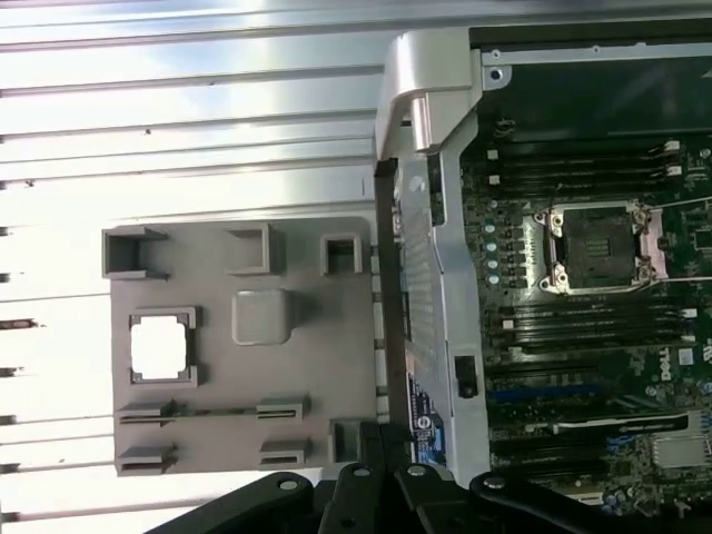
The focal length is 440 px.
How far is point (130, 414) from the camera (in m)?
0.340
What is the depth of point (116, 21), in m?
0.381
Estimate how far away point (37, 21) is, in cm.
37.9
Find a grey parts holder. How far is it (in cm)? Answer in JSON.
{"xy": [278, 322], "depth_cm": 22.9}
